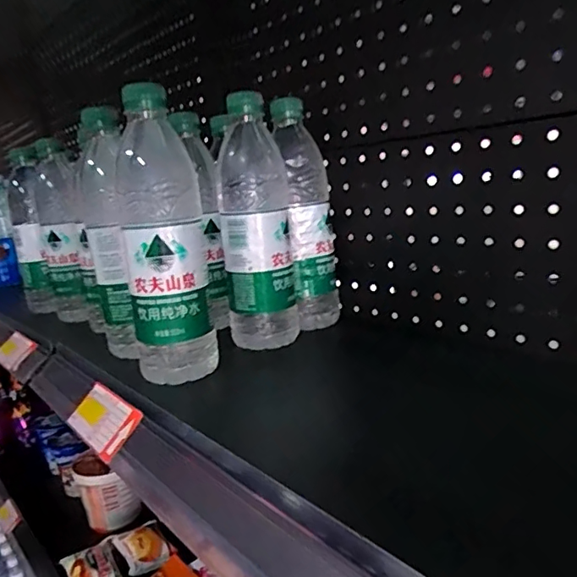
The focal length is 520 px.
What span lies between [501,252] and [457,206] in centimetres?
5.1

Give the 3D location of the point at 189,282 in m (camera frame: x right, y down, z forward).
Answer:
(-0.074, -0.005, 0.387)

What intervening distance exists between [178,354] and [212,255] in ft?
0.483

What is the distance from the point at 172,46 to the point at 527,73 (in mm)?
471

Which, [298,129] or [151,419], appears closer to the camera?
[151,419]

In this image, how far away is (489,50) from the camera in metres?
0.374

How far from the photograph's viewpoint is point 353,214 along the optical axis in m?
0.503

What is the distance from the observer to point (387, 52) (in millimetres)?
438

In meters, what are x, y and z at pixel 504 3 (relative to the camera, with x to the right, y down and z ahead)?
(0.150, -0.197, 0.359)

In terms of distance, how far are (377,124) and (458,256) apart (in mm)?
138

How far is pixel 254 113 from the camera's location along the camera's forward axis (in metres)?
0.442

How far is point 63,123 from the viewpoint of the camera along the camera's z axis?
2.961ft

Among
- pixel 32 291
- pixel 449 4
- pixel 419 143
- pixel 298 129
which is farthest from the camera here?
pixel 32 291

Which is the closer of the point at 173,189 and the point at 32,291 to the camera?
the point at 173,189

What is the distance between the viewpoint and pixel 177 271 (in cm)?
38.3

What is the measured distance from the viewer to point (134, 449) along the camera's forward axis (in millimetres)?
344

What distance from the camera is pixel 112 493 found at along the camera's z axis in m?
0.833

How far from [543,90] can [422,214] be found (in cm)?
13.2

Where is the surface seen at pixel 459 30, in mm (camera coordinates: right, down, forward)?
(129, -195, 391)

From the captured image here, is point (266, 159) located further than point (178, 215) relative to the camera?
Yes

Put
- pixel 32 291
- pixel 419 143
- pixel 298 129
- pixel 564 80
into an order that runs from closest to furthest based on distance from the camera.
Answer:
1. pixel 564 80
2. pixel 419 143
3. pixel 298 129
4. pixel 32 291

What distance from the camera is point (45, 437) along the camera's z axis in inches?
39.53

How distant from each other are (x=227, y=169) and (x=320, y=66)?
152 millimetres
